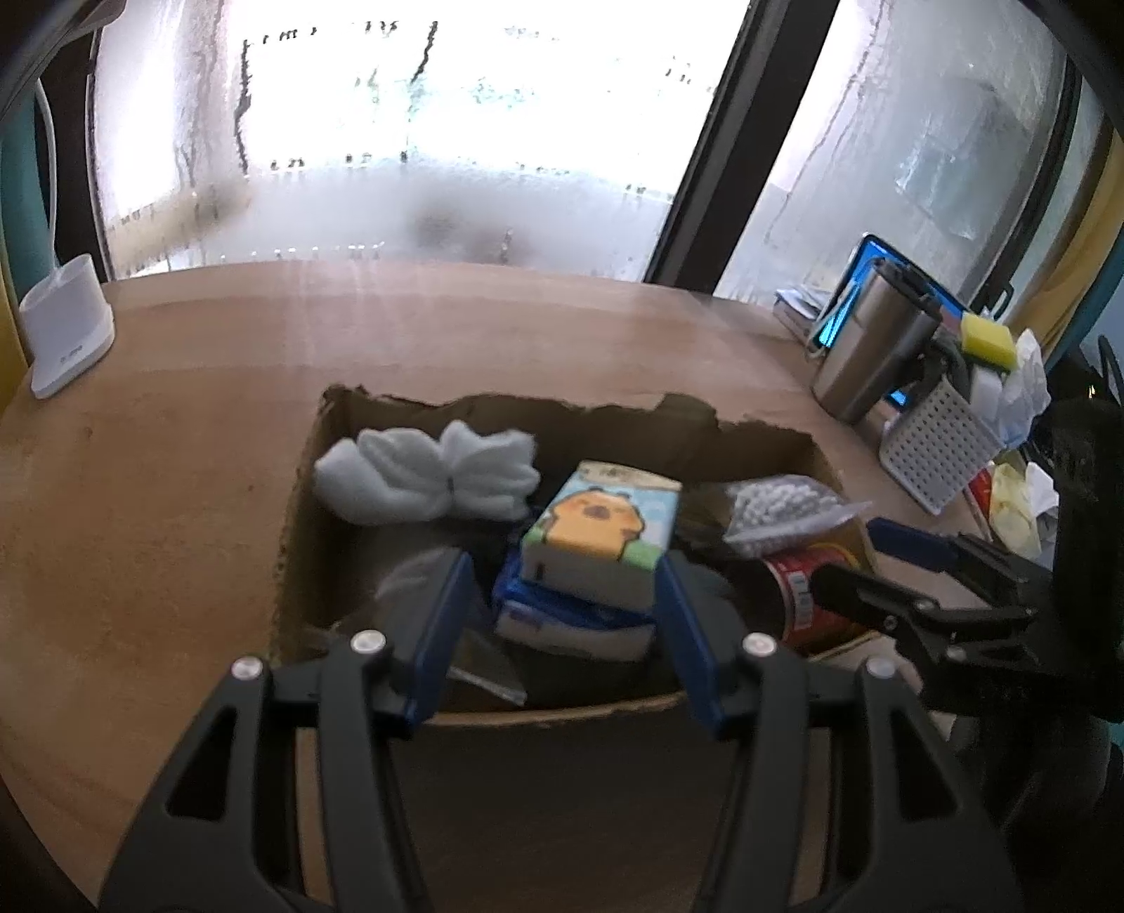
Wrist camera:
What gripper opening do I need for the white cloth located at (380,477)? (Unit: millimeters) 32 millimeters
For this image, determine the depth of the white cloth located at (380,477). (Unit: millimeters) 146 millimeters
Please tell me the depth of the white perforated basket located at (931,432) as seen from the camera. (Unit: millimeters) 293 millimeters
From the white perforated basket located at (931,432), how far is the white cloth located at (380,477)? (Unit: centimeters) 43.8 centimeters
